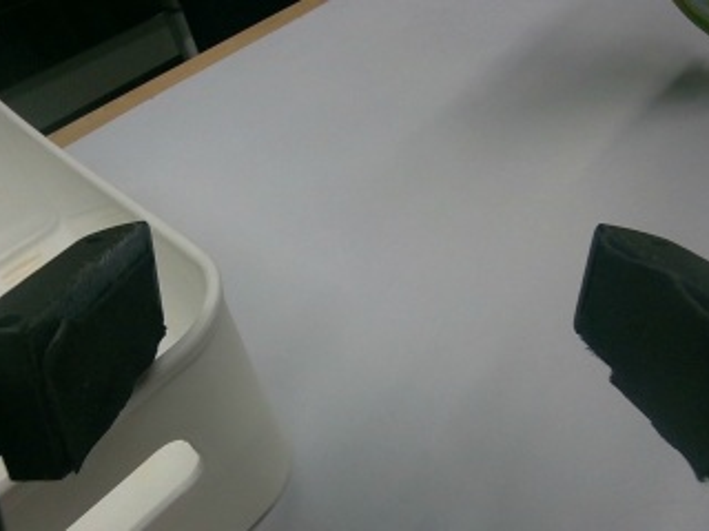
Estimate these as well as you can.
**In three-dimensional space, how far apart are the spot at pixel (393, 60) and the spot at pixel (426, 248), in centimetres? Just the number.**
23.7

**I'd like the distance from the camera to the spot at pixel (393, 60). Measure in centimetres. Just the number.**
40.9

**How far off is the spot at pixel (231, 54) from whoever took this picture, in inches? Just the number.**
21.1

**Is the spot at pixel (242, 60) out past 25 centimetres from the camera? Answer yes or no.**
Yes.

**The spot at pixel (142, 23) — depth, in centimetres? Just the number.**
172.8

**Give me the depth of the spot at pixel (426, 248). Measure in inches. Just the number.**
9.5

